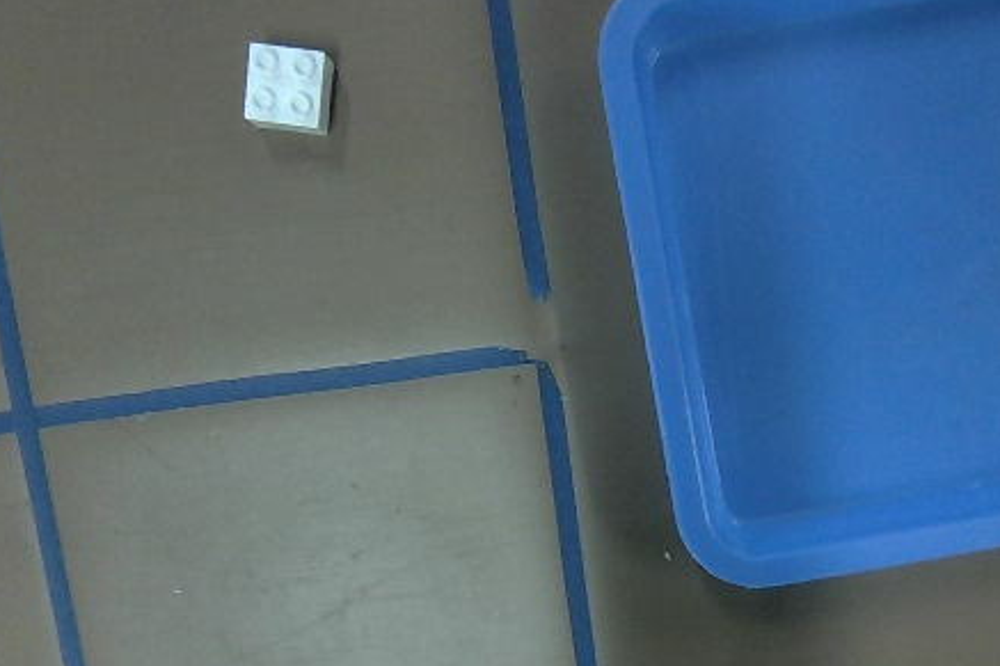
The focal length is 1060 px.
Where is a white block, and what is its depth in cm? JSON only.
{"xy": [289, 78], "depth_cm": 45.1}
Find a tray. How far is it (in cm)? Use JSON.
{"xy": [962, 170], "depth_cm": 47.9}
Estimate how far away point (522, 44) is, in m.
0.469
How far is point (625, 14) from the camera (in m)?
0.437
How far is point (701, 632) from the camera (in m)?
0.506
